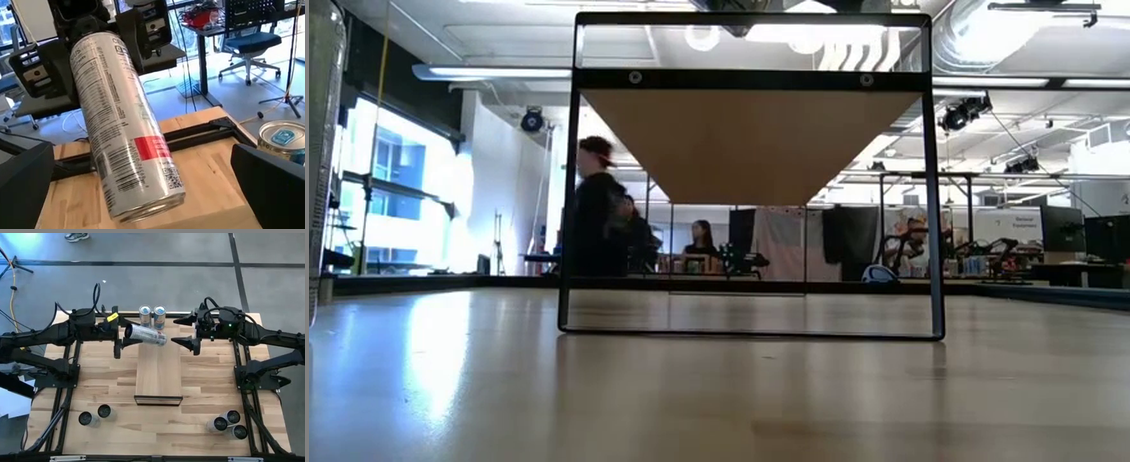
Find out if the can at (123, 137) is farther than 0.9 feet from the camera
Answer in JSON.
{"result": false}
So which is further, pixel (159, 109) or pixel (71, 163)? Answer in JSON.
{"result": "pixel (159, 109)"}
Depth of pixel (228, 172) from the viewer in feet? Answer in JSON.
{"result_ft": 2.0}
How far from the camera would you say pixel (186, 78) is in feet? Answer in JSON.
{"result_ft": 10.8}
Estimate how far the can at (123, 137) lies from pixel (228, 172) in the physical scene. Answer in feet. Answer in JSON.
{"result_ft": 1.7}
